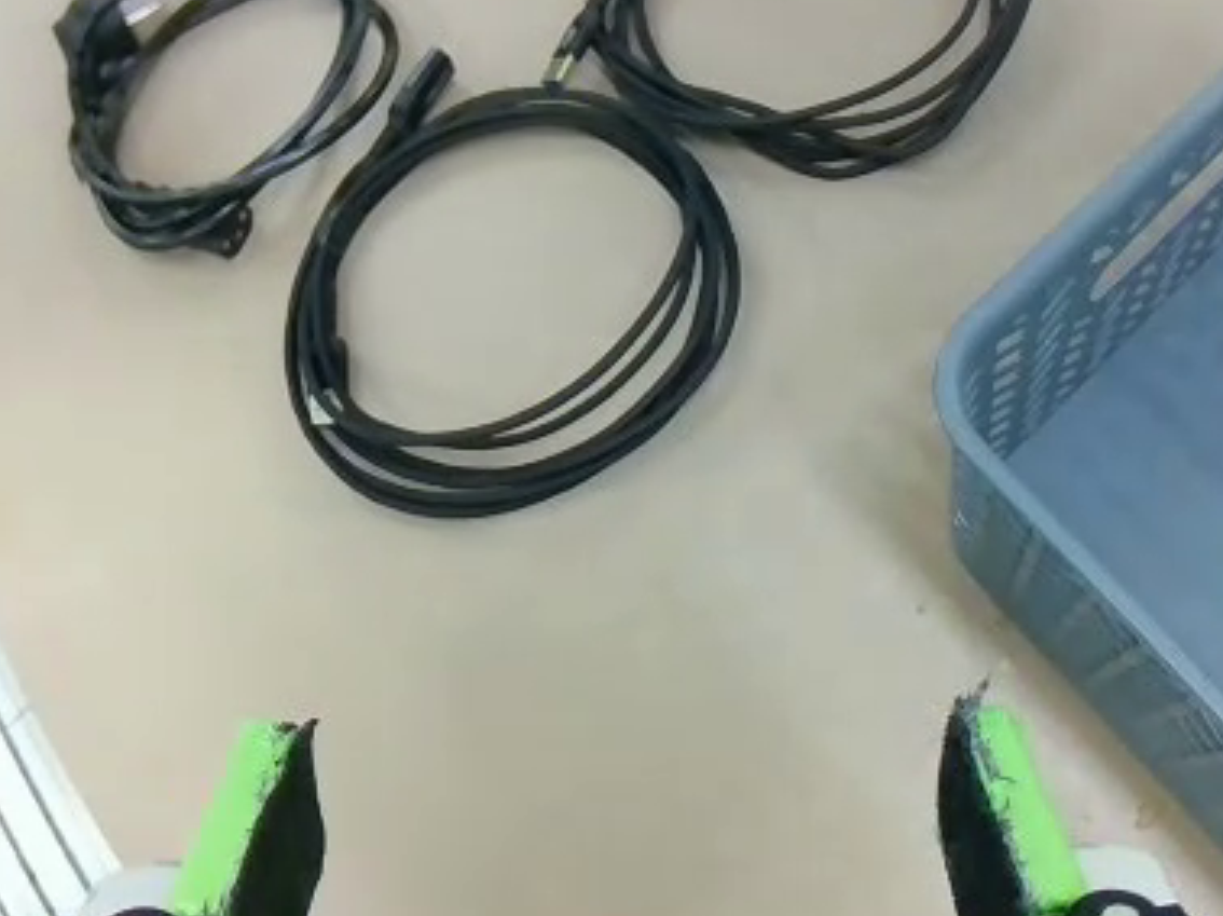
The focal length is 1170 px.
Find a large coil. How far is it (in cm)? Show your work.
Location: (516, 289)
Endpoints: (376, 501), (635, 113)
Apparent size = √((635 − 376)² + (501 − 113)²) = 467 px
Real size ≈ 17.2 cm
Depth = focal length × real size / apparent size = 1170 × 17.2 / 467 = 43.1 cm
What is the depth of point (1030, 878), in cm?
9.8
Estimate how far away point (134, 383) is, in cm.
44.5
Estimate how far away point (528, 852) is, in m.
0.358
